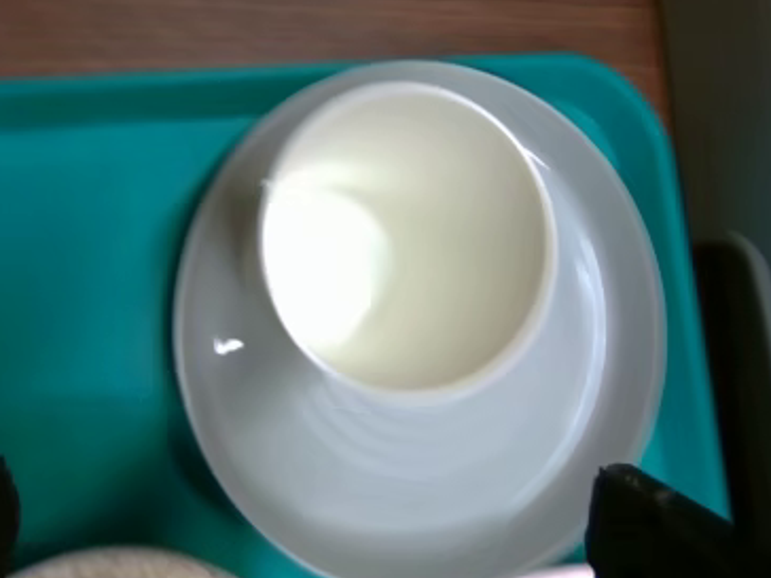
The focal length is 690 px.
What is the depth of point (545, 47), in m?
0.29
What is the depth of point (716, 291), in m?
0.29
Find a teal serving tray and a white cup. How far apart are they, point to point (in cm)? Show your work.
Teal serving tray: at (22, 189), depth: about 22.8 cm
White cup: at (418, 174), depth: about 18.6 cm
Difference across the image: about 12.4 cm
Depth difference = 22.8 - 18.6 = 4.2 cm
Total distance = sqrt(difference across the image^2 + depth difference^2) = sqrt(12.4^2 + 4.2^2) = 13.1 cm
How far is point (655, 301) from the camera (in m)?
0.27
